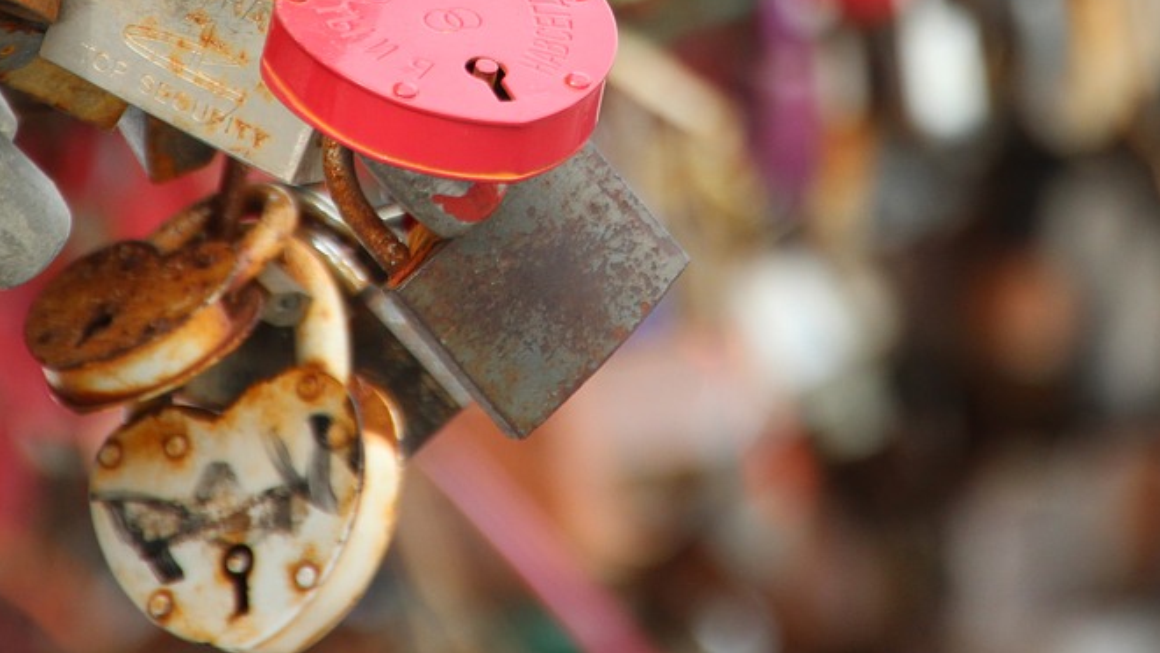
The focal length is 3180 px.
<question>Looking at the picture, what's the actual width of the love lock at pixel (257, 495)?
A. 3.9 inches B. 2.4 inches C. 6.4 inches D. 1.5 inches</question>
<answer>B</answer>
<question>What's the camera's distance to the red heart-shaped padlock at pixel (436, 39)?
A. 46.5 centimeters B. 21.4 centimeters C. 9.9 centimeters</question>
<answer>A</answer>
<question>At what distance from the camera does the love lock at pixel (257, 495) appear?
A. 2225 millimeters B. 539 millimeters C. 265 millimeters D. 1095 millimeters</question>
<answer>B</answer>
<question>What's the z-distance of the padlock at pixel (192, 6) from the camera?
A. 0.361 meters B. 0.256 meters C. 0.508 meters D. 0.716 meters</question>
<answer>C</answer>
